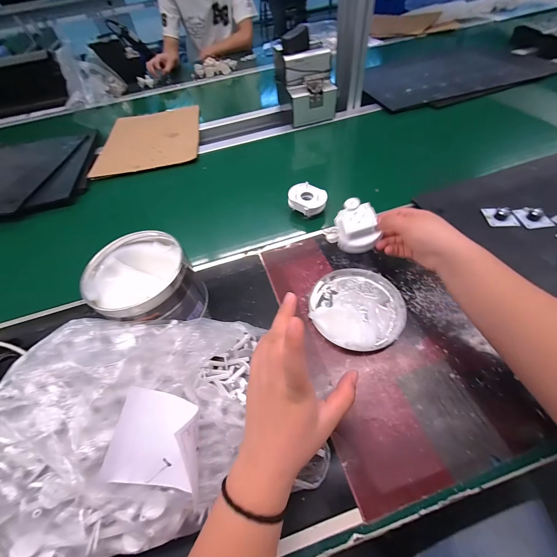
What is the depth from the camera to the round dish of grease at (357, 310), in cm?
36.6
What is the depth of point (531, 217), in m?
0.418
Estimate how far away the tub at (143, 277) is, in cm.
37.1
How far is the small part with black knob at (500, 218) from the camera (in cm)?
43.5
